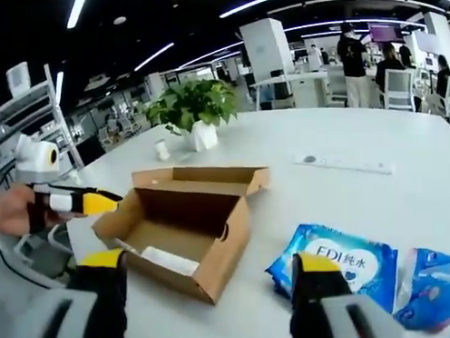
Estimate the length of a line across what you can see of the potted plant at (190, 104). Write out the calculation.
Physical span ≈ 23.5 cm
Edge pixels: (168, 88), (218, 125)
Span in the image = sqrt((218 - 168)^2 + (125 - 88)^2) = 62 px
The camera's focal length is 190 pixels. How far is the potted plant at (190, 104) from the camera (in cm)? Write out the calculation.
Depth = focal length * physical span / span in the image = 190 * 23.5 / 62 = 72.0 cm
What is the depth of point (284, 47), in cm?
446.0
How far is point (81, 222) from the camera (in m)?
0.55
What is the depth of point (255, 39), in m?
4.55
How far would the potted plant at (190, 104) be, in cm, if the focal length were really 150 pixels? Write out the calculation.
Depth = focal length * physical span / span in the image = 150 * 23.5 / 62 = 56.9 cm
